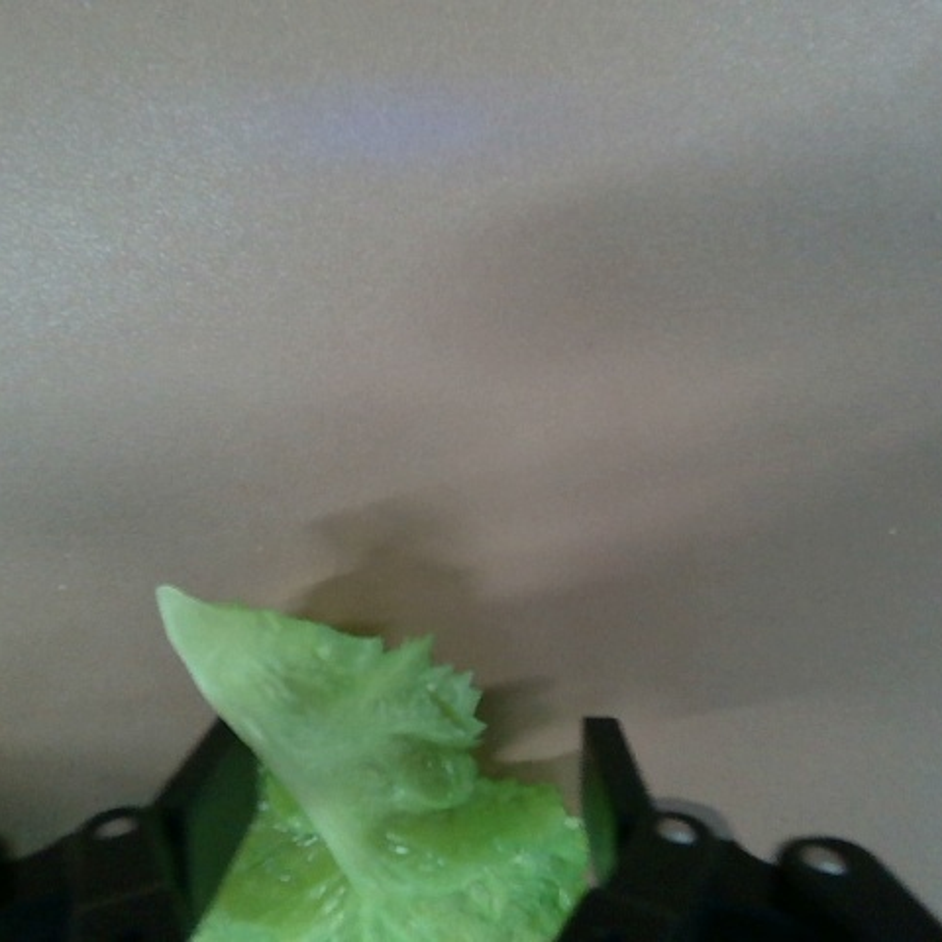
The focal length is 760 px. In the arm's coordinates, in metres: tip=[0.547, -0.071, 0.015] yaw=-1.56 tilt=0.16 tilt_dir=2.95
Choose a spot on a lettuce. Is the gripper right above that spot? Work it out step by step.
Lettuce: at (379, 838)
Going straight down, the gripper lands at: (423, 750)
Offset right in the picture ≈ -0.009 m
Offset up in the picture ≈ -0.014 m
Picture right, in the arm's axes = (cos(yaw), sin(yaw)) = (cos(-1.56), sin(-1.56)) = (0.011, -1.000)
Picture up, in the arm's axes = (-sin(yaw), cos(yaw)) = (1.000, 0.011)
Move = offset right × picture right + offset up × picture up = -0.009 × (0.011, -1.000) + (-0.014) × (1.000, 0.011) = (-0.014, 0.009) m
New position = tip + move = (0.547, -0.071) + (-0.014, 0.009) = (0.533, -0.062) m
Length of the move = √((-0.014)² + 0.009²) = 0.017 m
Lined up (within 0.02 m)? 0.017 < 0.02, so yes
